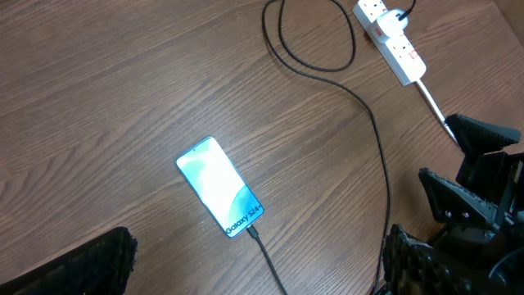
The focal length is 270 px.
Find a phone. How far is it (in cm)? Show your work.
Location: (205, 165)
Edge pixels: (192, 148), (247, 226)
Apparent size = sqrt((247 - 192)^2 + (226 - 148)^2) = 95 px
True size ≈ 15.7 cm
Distance from the camera = focal length * true size / apparent size = 270 * 15.7 / 95 = 44.6 cm
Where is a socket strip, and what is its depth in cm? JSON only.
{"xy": [397, 50], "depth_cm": 55.6}
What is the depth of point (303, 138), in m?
0.50
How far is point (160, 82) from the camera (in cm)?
45.2
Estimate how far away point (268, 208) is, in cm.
46.3
